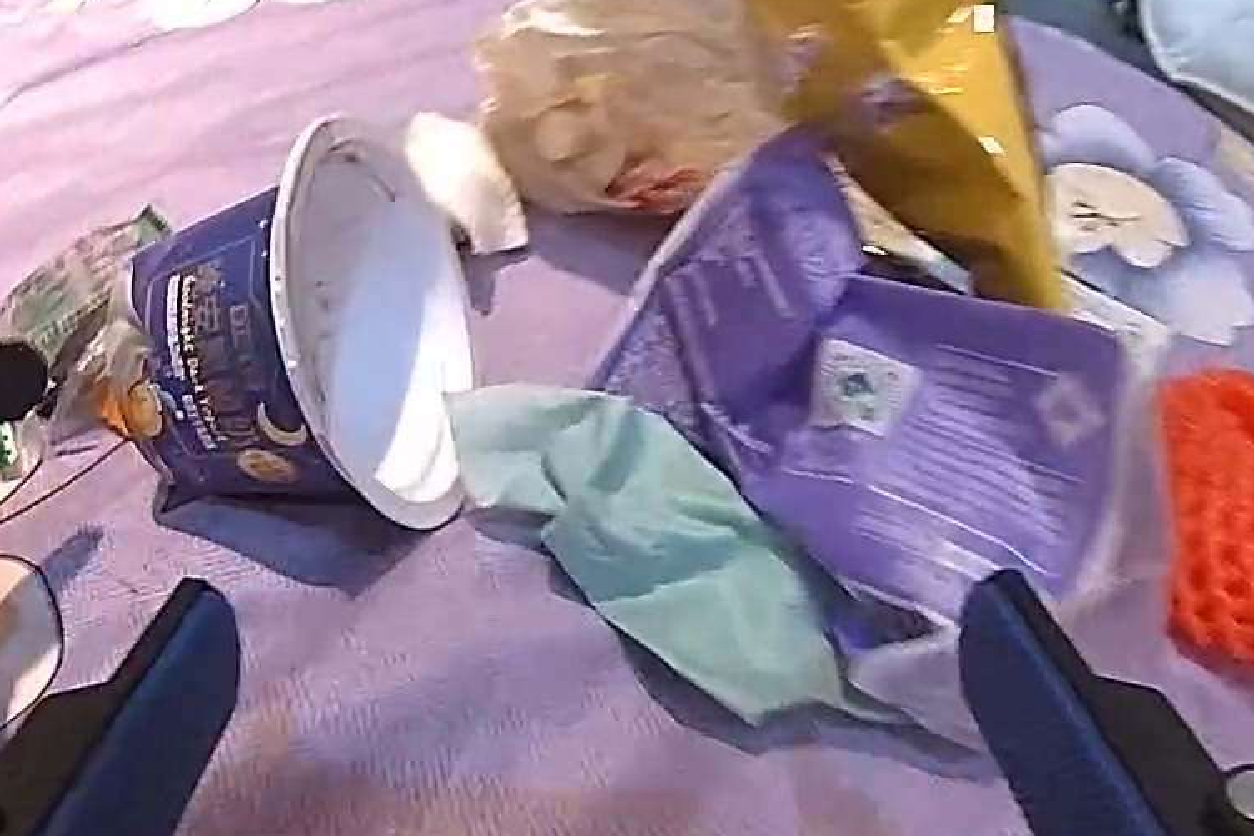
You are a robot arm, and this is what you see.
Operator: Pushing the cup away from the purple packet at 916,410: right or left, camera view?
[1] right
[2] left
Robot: [2]
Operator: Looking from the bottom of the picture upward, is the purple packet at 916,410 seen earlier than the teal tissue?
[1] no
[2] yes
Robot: [1]
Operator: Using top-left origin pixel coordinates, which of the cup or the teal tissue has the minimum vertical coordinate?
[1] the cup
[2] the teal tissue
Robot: [1]
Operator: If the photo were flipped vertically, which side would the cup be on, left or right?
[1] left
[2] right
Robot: [1]
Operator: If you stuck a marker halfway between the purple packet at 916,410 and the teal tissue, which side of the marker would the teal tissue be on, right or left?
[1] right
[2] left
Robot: [2]
